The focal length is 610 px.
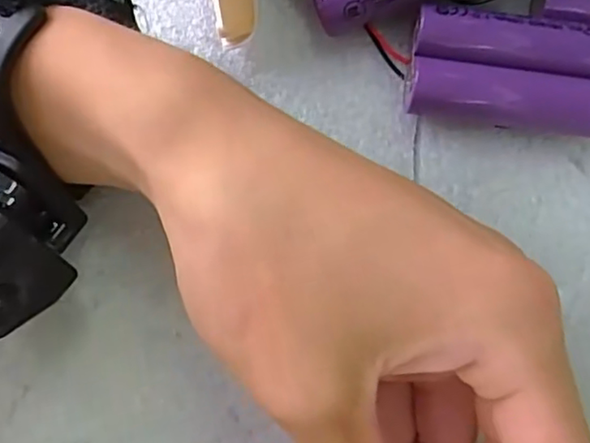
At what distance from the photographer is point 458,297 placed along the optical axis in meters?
0.12

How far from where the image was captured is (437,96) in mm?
192

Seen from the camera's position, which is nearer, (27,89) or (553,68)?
(27,89)

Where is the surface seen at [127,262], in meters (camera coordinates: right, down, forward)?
(-0.054, 0.013, 0.198)

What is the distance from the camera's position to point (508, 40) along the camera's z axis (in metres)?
0.19

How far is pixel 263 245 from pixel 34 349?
11.0 cm

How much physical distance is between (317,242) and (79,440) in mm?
114

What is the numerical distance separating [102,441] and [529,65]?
177 mm

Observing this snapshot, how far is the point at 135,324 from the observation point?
0.640 ft

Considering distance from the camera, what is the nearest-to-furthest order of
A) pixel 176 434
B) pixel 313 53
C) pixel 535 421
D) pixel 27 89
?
pixel 535 421 < pixel 27 89 < pixel 176 434 < pixel 313 53

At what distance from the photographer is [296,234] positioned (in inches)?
4.86

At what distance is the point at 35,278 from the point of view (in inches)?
6.40

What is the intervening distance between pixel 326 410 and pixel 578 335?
109 mm

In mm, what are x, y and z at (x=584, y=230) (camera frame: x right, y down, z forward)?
(96, 3, 201)

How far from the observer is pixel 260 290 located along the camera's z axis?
12.5cm

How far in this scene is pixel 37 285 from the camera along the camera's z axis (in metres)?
0.16

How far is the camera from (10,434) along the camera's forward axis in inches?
7.43

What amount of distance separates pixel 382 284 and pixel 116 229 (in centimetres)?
10.9

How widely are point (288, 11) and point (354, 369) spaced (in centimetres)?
13.4

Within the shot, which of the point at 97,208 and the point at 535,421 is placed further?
the point at 97,208

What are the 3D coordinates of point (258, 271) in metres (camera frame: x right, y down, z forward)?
(-0.007, 0.010, 0.125)

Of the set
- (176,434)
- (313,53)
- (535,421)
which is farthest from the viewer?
(313,53)
